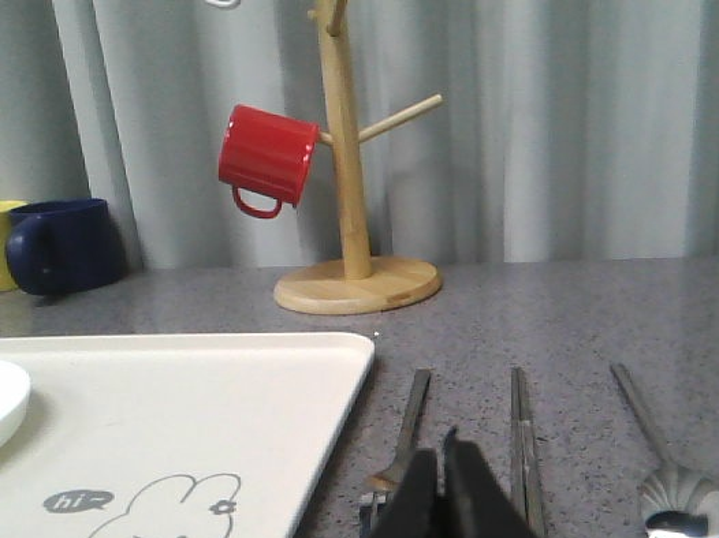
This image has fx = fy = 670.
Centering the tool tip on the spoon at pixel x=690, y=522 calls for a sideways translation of 10 centimetres to the right.
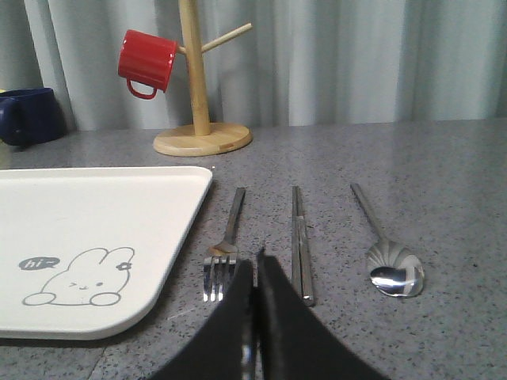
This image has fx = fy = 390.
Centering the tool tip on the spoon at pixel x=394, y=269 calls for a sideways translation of 9 centimetres to the right.
